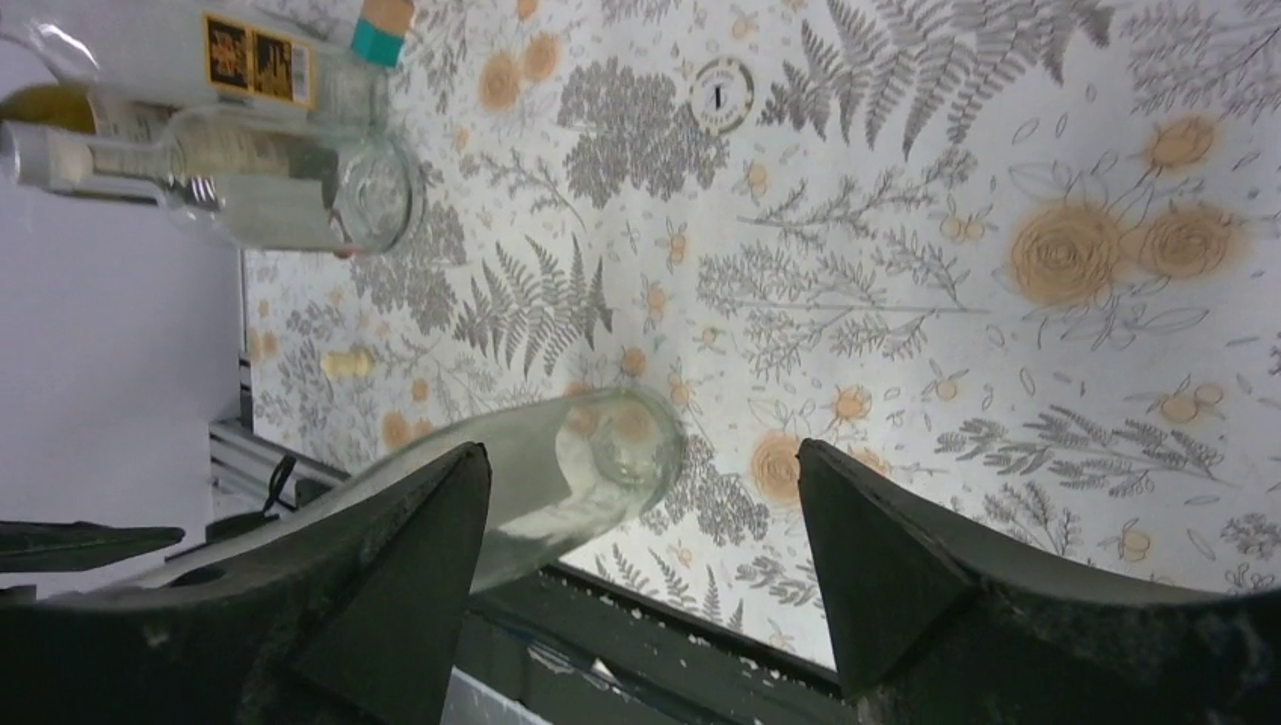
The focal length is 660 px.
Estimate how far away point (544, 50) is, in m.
0.430
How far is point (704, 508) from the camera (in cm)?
40.1
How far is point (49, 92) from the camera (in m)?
0.418
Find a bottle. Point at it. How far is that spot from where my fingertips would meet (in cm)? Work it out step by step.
Where the fingertips would meet: at (643, 450), depth: about 14.9 cm
Bottle: at (265, 182), depth: about 42.8 cm
Ahead = object depth - fingertip depth = 42.8 - 14.9 = 27.9 cm
Right of the fingertips: about -25.1 cm
Down from the fingertips: about -14.3 cm
Total distance = sqrt(ahead^2 + right^2 + down^2) = sqrt(27.9^2 + (-25.1)^2 + (-14.3)^2) = 40.2 cm
